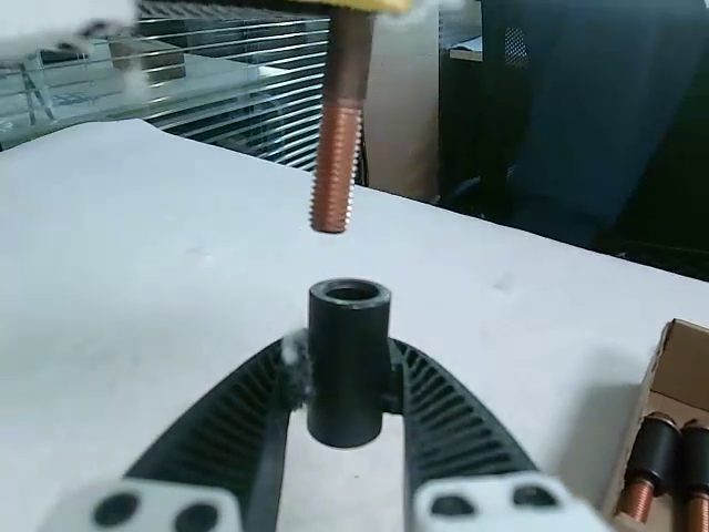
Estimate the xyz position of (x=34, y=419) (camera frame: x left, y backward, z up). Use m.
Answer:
(0.174, -0.263, -0.080)

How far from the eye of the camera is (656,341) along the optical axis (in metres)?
0.313

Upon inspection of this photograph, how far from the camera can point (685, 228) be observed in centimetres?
52.1

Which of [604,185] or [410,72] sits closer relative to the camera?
[604,185]

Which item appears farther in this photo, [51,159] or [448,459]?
[51,159]

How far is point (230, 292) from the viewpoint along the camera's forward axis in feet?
1.185

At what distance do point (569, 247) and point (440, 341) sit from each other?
0.165 metres

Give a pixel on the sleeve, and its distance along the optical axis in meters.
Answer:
[349,321], 0.114 meters

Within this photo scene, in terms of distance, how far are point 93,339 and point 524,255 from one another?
0.314m

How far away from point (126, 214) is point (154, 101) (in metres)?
0.446

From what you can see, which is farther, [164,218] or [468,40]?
[468,40]

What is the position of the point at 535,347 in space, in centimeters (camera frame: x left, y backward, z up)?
(-10.5, -30.9, -5.0)

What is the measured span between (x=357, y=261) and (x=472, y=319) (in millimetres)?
107

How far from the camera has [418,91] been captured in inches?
48.86

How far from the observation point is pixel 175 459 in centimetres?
8.6

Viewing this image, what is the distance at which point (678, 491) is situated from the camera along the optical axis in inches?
8.80

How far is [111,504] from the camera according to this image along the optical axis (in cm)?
7.3

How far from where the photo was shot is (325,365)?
11.9 cm
